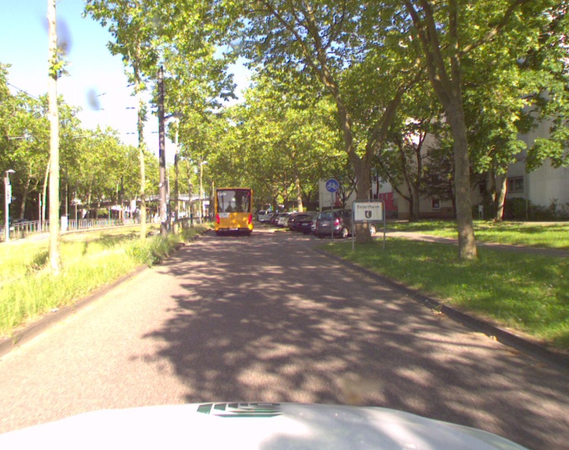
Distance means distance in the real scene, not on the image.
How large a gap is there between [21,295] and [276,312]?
3.65 m

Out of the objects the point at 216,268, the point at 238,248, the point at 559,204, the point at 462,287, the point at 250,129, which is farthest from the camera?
the point at 250,129

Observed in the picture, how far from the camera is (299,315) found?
7.52m

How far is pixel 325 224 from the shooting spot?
2780 cm

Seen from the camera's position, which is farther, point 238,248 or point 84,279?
point 238,248

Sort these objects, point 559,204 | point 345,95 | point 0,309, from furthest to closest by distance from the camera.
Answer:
point 559,204 > point 345,95 > point 0,309

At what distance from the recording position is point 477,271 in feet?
35.1

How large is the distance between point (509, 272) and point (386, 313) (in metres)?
3.80

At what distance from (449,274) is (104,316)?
604cm

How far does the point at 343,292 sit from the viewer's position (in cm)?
957

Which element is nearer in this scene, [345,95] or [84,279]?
[84,279]

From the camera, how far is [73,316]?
726 cm

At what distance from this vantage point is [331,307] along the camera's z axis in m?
8.14

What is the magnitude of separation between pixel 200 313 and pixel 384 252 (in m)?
8.78

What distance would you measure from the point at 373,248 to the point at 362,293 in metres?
7.23

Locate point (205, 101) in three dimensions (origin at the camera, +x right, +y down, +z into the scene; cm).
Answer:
(-472, -707, 2915)

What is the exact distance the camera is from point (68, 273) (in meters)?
8.90

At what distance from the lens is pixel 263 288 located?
32.9 ft

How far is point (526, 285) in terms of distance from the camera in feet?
29.1

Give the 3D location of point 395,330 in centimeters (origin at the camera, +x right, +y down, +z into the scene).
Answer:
(134, 130, 663)

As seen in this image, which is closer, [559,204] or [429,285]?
[429,285]

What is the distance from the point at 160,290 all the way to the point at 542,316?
6398 mm

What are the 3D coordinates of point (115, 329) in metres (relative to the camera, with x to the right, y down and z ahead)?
(-2.21, 1.33, 6.42)
